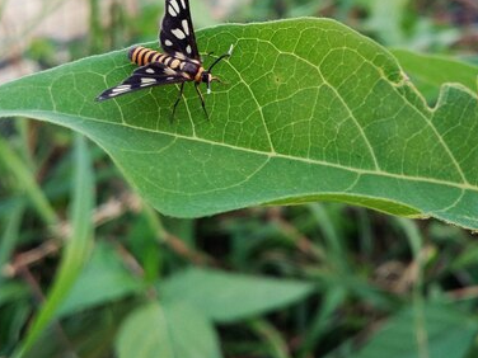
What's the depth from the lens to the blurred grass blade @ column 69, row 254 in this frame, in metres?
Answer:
around 0.339 metres
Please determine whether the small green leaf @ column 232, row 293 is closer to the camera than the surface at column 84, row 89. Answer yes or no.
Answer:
no
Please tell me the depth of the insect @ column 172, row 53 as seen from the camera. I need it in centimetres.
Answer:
around 23.6 centimetres
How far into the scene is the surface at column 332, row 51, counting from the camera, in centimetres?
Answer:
around 20.7 centimetres
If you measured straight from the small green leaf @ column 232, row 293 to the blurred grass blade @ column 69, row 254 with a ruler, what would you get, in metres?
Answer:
around 0.067 metres
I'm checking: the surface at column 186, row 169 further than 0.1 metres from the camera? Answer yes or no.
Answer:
yes
